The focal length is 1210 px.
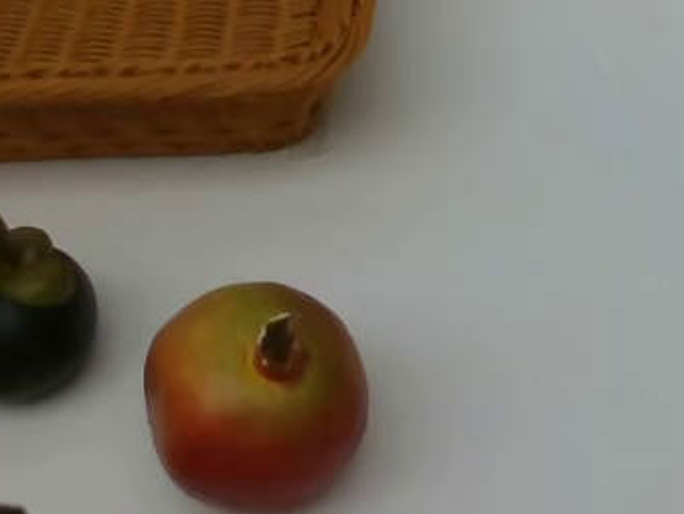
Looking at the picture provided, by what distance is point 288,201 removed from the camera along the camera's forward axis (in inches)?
20.73

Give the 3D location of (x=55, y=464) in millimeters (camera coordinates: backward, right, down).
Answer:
(-452, -102, 74)

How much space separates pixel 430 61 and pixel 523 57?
44mm

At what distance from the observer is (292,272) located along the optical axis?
0.499m

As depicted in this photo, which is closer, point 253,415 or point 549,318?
point 253,415

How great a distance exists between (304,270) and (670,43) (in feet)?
0.694

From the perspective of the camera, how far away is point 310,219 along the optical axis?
51.7cm

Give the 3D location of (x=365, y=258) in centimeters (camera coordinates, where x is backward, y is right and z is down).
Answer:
(-49.9, 0.9, 0.0)

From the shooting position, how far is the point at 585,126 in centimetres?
53.5

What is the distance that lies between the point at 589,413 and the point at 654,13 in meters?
0.239

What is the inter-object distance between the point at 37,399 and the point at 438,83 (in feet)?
0.746

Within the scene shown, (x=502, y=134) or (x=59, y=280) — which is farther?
(x=502, y=134)

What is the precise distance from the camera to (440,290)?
0.482 meters

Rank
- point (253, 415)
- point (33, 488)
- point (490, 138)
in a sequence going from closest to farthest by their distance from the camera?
point (253, 415) → point (33, 488) → point (490, 138)

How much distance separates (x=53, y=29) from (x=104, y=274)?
0.186 m

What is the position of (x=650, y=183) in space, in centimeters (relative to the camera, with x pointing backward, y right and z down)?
(-50.7, 13.0, -3.1)

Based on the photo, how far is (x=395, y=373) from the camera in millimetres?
458

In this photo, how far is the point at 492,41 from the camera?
0.583 meters

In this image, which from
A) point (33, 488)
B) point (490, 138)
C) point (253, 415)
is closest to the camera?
point (253, 415)

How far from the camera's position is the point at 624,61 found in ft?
1.842

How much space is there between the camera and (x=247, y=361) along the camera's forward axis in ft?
1.287

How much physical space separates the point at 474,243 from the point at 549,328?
0.178ft

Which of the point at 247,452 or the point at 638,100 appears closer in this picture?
the point at 247,452
